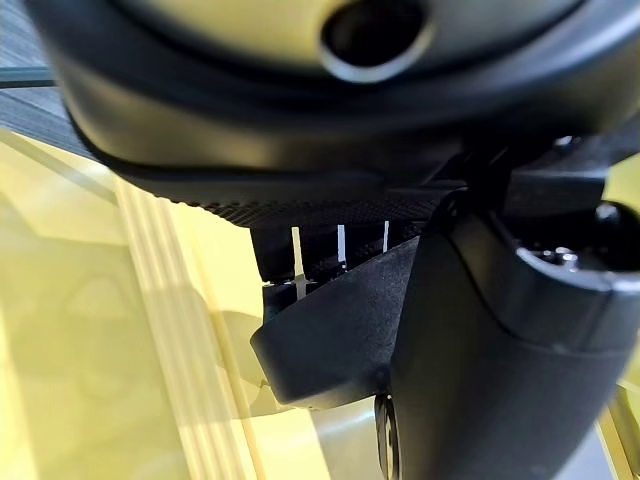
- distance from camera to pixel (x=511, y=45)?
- 4.8 centimetres from the camera.
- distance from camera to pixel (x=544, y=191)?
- 6.1 centimetres from the camera.
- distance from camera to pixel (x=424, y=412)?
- 8.8 centimetres from the camera.
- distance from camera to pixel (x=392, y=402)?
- 10.3 centimetres from the camera.
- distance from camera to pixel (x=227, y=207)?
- 7.8 centimetres from the camera.
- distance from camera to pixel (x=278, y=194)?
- 7.3 centimetres from the camera.
